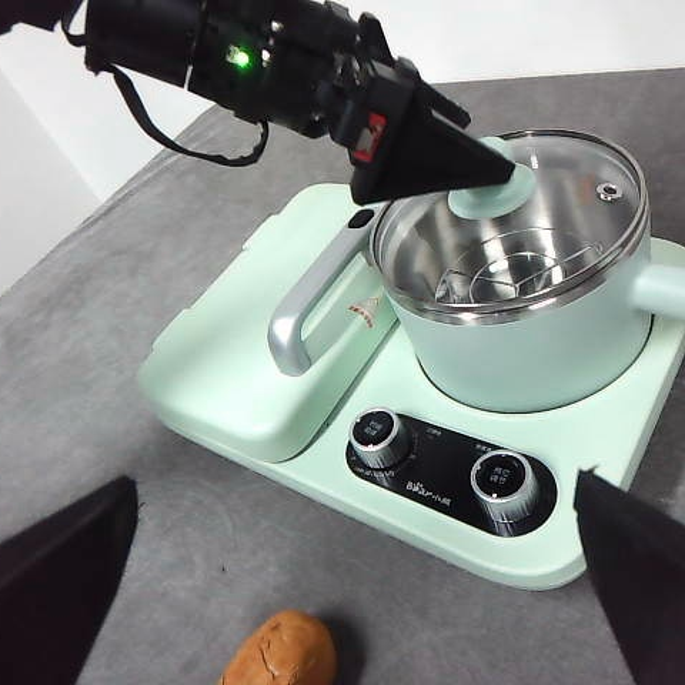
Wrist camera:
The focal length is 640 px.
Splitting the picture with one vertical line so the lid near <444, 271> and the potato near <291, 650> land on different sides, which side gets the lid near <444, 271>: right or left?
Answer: right
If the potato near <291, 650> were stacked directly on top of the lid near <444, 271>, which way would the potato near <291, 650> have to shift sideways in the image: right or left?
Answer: right
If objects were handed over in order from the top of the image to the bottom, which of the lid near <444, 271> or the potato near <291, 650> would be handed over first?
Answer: the lid
